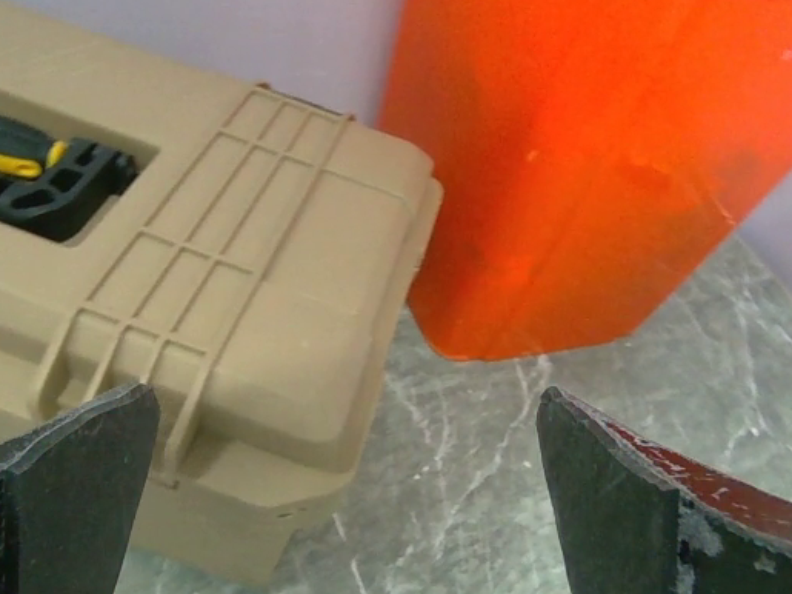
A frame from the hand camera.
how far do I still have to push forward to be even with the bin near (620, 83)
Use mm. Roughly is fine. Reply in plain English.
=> The forward offset of the bin near (620, 83) from the gripper's fingertips along the gripper's pointing direction is 245 mm.
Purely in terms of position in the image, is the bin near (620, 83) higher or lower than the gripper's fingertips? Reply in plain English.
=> In the image, the bin near (620, 83) appears higher than the gripper's fingertips.
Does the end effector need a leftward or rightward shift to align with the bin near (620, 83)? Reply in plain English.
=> Relative to the gripper, the bin near (620, 83) is on the right.
